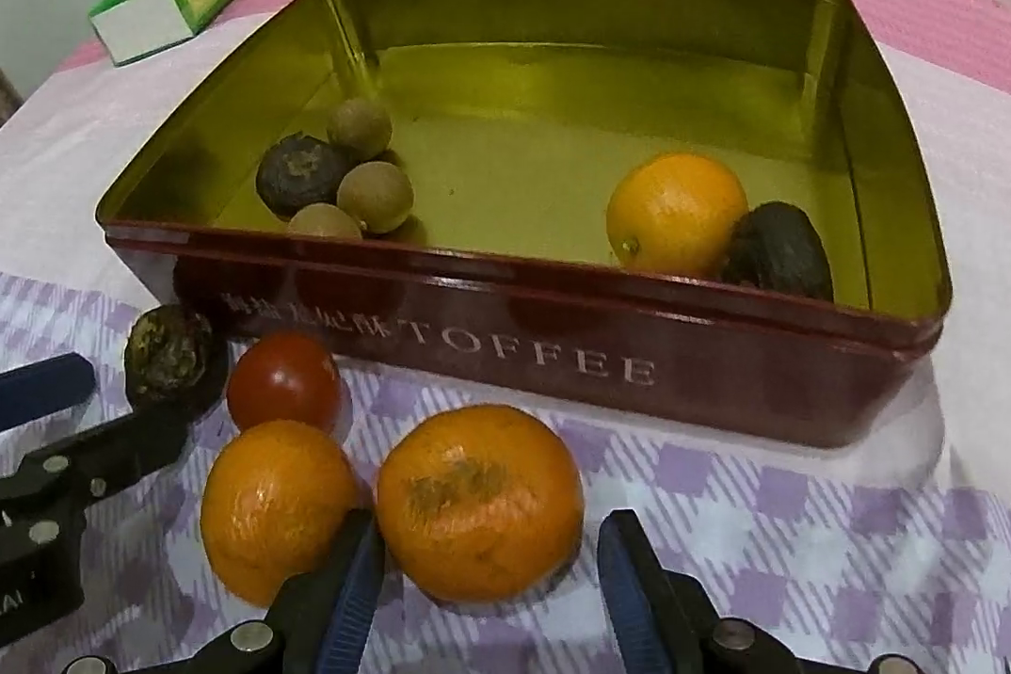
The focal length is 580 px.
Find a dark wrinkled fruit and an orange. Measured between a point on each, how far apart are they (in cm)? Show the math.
Dark wrinkled fruit: pixel (778, 252), depth ≈ 11.5 cm
Orange: pixel (480, 494), depth ≈ 10.5 cm
Offset across the image ≈ 8.2 cm
Depth offset = 11.5 - 10.5 = 1.0 cm
Total distance = sqrt(offset across the image^2 + depth offset^2) = sqrt(8.2^2 + 1.0^2) = 8.3 cm
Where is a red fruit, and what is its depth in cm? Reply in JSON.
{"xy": [286, 376], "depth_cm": 13.5}
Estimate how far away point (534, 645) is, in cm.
11.8
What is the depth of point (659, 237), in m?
0.137
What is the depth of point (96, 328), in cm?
19.7
